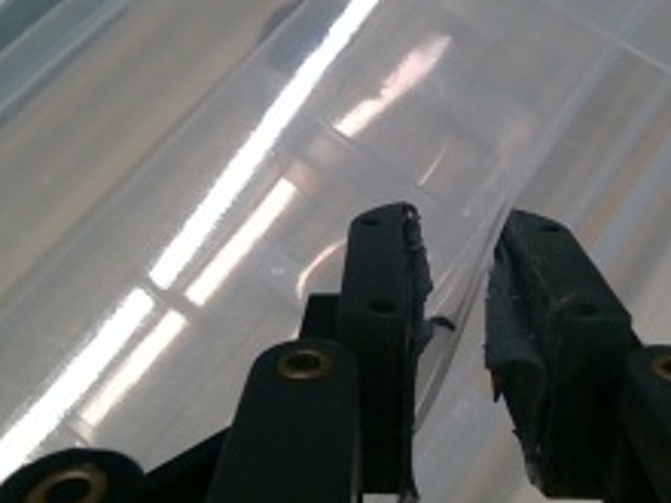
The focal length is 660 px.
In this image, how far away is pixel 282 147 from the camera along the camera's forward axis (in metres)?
0.306

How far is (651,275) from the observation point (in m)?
0.267

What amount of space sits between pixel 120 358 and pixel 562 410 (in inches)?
9.15

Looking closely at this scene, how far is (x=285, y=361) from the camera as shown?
0.075m

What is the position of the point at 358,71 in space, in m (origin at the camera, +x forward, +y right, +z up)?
(0.317, 0.012, 0.087)

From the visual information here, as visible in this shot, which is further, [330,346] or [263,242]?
[263,242]

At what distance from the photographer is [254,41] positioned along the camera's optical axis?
1.070 feet

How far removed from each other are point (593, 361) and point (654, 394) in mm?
10

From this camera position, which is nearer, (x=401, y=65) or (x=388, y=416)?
(x=388, y=416)

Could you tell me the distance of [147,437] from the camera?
268 millimetres

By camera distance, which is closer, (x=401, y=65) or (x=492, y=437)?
(x=492, y=437)

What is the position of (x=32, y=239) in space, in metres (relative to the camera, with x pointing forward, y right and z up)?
(0.300, -0.130, 0.006)

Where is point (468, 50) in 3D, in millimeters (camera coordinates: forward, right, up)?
(316, 65, 98)

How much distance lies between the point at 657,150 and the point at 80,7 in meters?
0.290

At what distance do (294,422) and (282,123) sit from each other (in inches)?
10.10

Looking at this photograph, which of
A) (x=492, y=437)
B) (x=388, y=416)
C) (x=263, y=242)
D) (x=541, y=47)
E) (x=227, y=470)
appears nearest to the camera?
(x=227, y=470)

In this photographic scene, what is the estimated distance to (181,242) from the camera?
0.965 feet

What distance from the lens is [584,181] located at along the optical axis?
285mm

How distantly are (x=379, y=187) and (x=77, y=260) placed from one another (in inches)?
5.26

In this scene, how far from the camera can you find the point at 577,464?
0.080 metres

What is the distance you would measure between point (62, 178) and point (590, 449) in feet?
0.922

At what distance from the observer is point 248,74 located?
0.320 m

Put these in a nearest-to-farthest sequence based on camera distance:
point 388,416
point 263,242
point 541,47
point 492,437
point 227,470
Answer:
1. point 227,470
2. point 388,416
3. point 492,437
4. point 263,242
5. point 541,47
